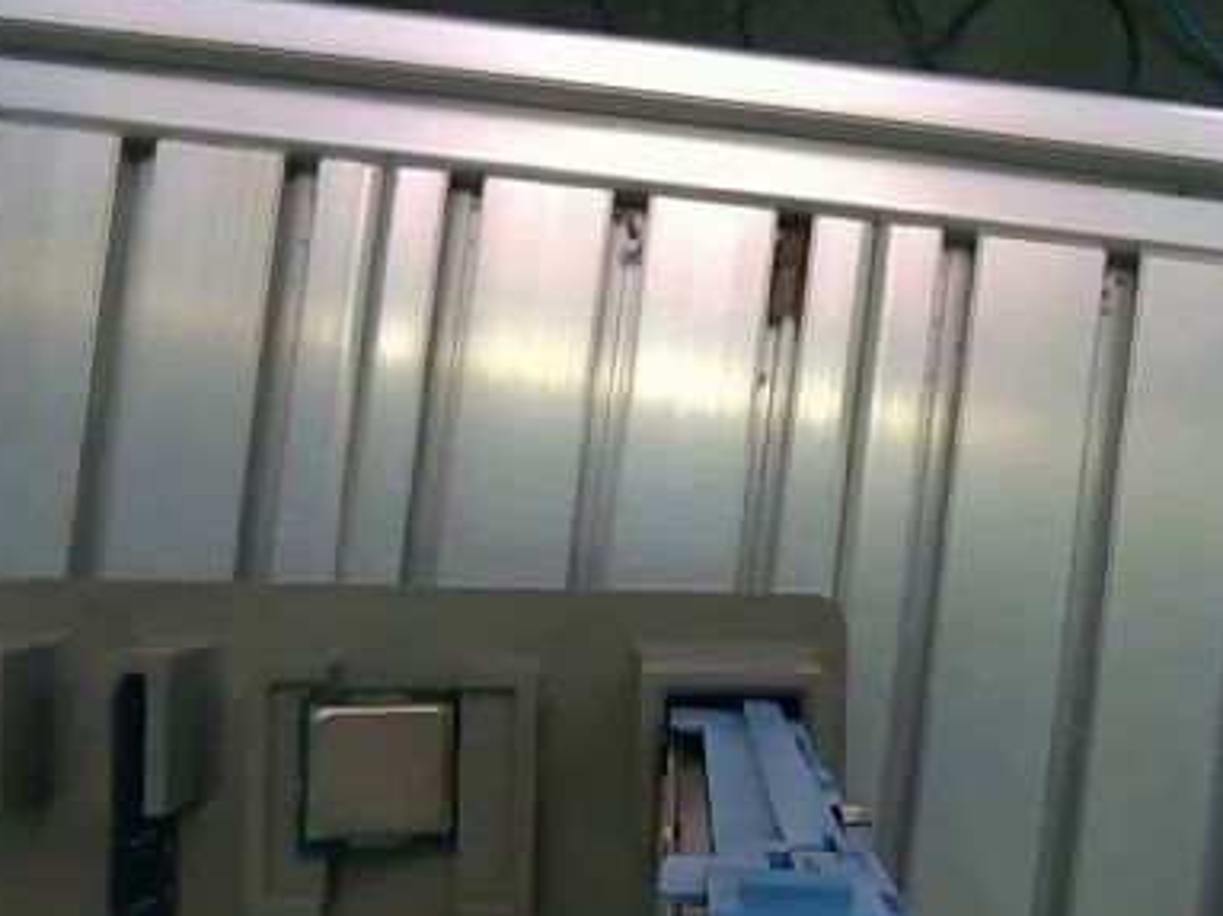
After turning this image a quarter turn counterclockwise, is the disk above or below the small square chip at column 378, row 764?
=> above
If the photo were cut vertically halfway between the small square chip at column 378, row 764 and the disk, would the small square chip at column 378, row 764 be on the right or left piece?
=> left
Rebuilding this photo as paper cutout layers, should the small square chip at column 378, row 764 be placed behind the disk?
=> yes
